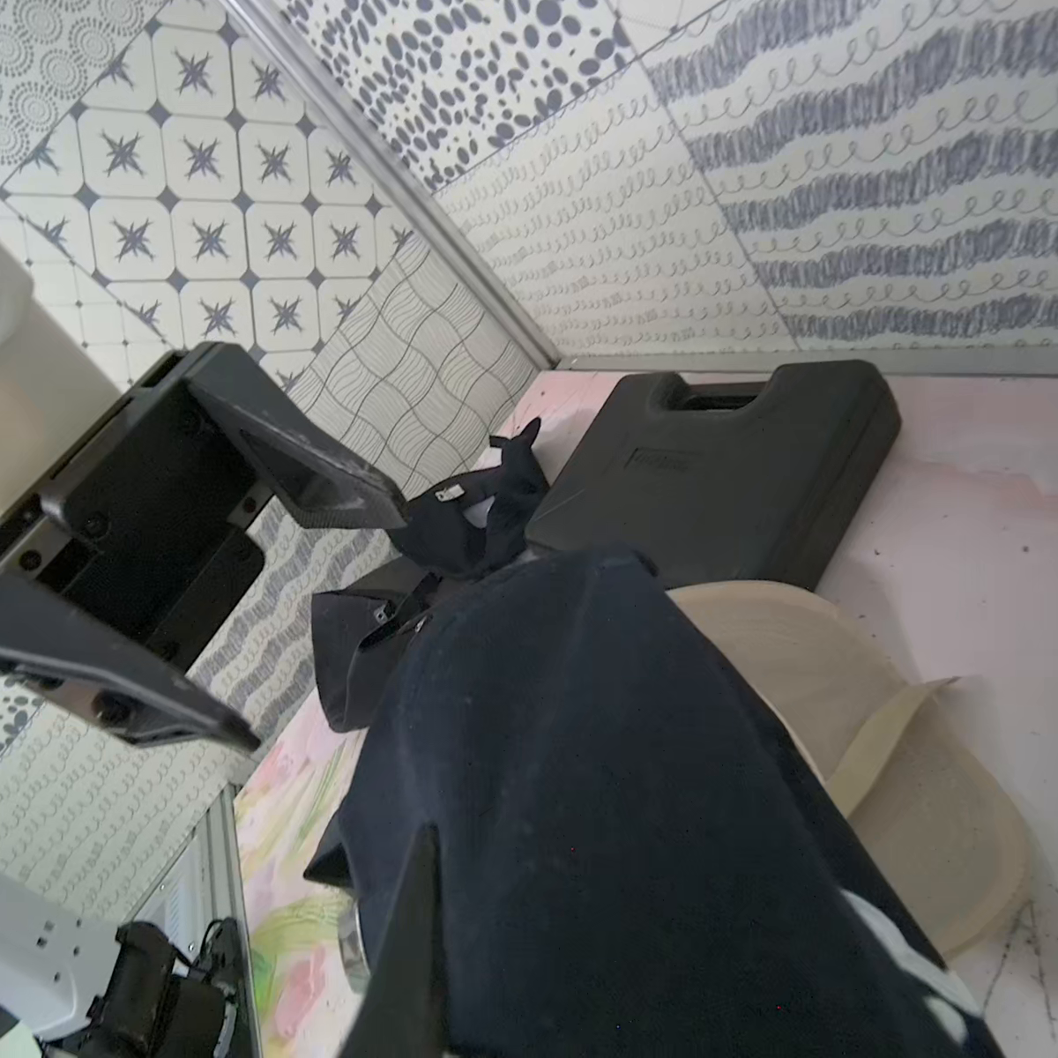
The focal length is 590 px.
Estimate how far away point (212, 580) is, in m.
0.20
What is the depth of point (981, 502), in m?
0.34
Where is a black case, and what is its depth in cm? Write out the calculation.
Pixel: (725, 475)
Endpoints: (563, 471), (874, 475)
Size in the image = sqrt((874 - 563)^2 + (475 - 471)^2) = 311 px
Real size ≈ 23.1 cm
Distance from the camera = focal length * real size / size in the image = 590 * 23.1 / 311 = 43.8 cm
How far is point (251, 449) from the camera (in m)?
0.20
